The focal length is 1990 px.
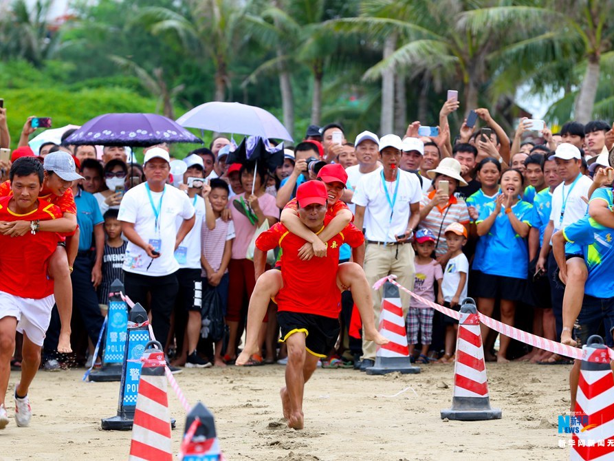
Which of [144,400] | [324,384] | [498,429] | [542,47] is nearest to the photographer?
[144,400]

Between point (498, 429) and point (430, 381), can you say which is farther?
point (430, 381)

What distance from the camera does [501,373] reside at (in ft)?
73.1

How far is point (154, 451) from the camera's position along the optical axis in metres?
11.9

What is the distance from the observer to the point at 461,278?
23.9 meters

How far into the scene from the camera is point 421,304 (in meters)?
24.2

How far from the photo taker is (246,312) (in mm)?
25205

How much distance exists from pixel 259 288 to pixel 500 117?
56437mm

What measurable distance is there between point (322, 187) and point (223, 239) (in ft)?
28.5

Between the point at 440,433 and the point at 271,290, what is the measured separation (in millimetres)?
1797

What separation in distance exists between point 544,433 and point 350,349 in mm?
9181

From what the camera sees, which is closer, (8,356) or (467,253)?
(8,356)

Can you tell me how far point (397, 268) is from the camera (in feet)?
76.4

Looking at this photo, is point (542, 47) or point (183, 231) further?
point (542, 47)

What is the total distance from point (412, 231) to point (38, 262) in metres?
7.62

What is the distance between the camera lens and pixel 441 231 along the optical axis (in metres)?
24.3

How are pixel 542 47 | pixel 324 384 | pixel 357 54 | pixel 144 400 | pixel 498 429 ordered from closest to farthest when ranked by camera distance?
pixel 144 400 < pixel 498 429 < pixel 324 384 < pixel 542 47 < pixel 357 54

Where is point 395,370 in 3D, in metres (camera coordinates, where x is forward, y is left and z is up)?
(22.75, -1.01, -1.60)

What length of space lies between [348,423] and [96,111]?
60065 mm

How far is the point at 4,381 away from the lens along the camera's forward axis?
16177 millimetres

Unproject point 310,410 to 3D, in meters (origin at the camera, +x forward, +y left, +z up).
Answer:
(18.27, -0.03, -1.65)

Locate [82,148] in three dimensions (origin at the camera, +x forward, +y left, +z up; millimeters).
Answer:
(25537, 2880, 1053)

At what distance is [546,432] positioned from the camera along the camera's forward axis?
15.5 m
